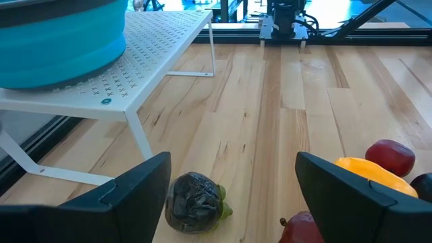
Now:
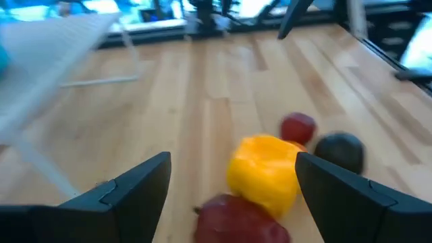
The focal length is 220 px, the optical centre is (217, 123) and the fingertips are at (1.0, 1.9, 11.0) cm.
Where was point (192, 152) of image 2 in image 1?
[265, 160]
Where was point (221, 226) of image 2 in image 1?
[306, 241]
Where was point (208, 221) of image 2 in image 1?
[296, 236]
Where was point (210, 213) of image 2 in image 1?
[298, 228]
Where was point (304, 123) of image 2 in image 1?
[403, 153]
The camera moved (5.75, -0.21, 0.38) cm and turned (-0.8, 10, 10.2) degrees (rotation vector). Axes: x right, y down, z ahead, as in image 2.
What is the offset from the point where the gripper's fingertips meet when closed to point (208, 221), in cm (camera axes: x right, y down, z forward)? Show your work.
Same point in image 1: (296, 236)
Lens distortion: small
With the camera's turn undone = (296, 236) rotated by (0.8, -10, -10.2) degrees = (272, 215)
Disparity in x = 272 - 208 = 64 px
Pixels from centre = 272 - 217 = 55 px
Depth = (focal length * move right - pixels from centre * move ahead) / disparity = (220 * 5.75 - 55 * 0.38) / 64 = (1265 - 20.9) / 64 = 1244.1 / 64 = 19.4 cm
Right of the camera = (x - centre x) * depth / focal length = (208 - 217) * 19.4 / 220 = -0.8 cm
Down from the camera = (y - centre y) * depth / focal length = (221 - 123) * 19.4 / 220 = 8.6 cm
From the fingertips = (right, down, depth) - fingertips = (-0.8, 8.6, 19.4) - (1.0, 1.9, 11.0) = (-1.8, 6.7, 8.4) cm
Between the fingers? no
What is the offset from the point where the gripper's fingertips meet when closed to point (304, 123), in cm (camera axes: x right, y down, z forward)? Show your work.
Same point in image 1: (403, 153)
Lens distortion: small
With the camera's turn undone = (403, 153) rotated by (0.8, -10, -10.2) degrees = (347, 120)
Disparity in x = 347 - 304 = 43 px
Pixels from centre = 347 - 217 = 130 px
Depth = (focal length * move right - pixels from centre * move ahead) / disparity = (220 * 5.75 - 130 * 0.38) / 43 = (1265 - 49.4) / 43 = 1215.6 / 43 = 28.3 cm
Right of the camera = (x - centre x) * depth / focal length = (304 - 217) * 28.3 / 220 = 11.2 cm
Down from the camera = (y - centre y) * depth / focal length = (123 - 123) * 28.3 / 220 = 0.0 cm
From the fingertips = (right, down, depth) - fingertips = (11.2, 0.0, 28.3) - (1.0, 1.9, 11.0) = (10.2, -1.9, 17.3) cm
Between the fingers? no
